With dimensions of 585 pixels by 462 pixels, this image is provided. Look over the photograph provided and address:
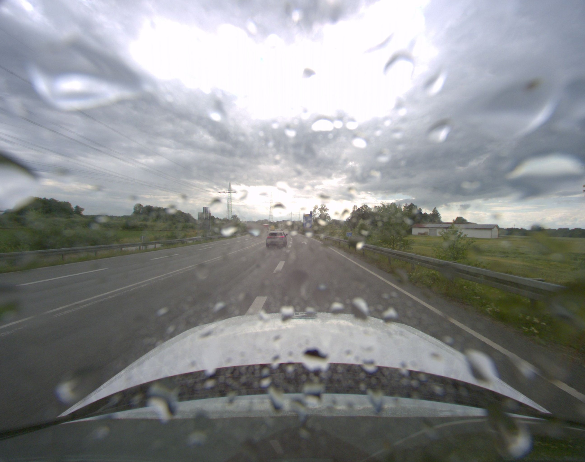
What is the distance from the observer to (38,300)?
5162 millimetres

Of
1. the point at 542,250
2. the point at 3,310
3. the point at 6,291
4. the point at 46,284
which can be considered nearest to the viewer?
the point at 3,310

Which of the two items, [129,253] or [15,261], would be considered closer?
[15,261]

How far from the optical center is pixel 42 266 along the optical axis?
10.6 m

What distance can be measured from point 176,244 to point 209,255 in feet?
42.2

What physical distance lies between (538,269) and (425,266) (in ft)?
93.9

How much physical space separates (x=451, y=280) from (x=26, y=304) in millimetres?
9939

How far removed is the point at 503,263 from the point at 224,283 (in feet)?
115

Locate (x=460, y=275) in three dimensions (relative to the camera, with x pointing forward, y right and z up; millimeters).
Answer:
(4874, 3648, -1005)

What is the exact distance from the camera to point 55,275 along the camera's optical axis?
8.52 metres

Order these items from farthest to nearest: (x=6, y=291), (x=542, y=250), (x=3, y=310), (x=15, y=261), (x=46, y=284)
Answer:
(x=542, y=250) > (x=15, y=261) > (x=46, y=284) > (x=6, y=291) > (x=3, y=310)

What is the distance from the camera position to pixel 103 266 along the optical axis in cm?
1020

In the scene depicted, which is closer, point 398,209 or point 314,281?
point 314,281

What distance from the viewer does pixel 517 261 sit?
31.6 meters

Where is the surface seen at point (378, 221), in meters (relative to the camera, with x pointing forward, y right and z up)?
(25.93, 9.75, 0.97)

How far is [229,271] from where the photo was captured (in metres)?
8.50

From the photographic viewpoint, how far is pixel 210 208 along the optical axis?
3625cm

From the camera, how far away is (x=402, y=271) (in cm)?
755

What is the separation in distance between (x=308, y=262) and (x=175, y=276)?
18.6 feet

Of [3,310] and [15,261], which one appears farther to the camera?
[15,261]

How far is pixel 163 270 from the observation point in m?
9.03

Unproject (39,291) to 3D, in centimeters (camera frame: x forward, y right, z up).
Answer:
(605, -712, -169)

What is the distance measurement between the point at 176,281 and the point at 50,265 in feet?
30.9
